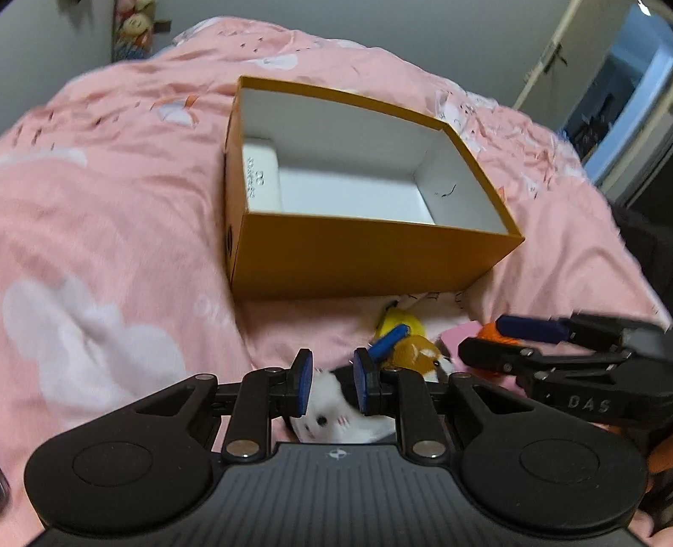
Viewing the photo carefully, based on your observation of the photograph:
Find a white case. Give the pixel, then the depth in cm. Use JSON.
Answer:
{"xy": [262, 179], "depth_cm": 32.7}

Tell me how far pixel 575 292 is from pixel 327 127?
36.5 cm

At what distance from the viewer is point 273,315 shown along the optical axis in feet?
0.907

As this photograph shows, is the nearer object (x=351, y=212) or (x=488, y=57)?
(x=351, y=212)

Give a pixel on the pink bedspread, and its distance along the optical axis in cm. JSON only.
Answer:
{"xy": [102, 234], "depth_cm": 17.7}

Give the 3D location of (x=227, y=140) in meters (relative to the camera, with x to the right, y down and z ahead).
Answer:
(-0.118, -0.145, 0.310)

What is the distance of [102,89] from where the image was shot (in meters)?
0.345

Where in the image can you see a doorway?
(624,82)

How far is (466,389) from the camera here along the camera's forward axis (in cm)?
8.4

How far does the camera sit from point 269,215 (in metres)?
0.192

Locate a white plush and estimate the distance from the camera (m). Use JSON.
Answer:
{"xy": [336, 417], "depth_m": 0.186}

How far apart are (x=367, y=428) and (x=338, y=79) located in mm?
570

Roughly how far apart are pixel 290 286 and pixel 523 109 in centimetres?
219.6

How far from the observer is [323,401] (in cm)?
19.2

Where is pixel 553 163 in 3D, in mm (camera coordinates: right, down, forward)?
(637, -328, 735)

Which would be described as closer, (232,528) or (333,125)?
(232,528)

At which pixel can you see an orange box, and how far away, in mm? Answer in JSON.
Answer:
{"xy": [361, 251], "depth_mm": 252}

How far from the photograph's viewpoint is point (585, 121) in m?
3.018

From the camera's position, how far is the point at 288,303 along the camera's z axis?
288 mm

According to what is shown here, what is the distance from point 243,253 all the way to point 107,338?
0.110m

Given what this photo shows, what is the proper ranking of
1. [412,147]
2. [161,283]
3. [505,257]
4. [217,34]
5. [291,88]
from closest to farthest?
[161,283] → [291,88] → [505,257] → [412,147] → [217,34]

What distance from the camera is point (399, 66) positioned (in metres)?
0.576
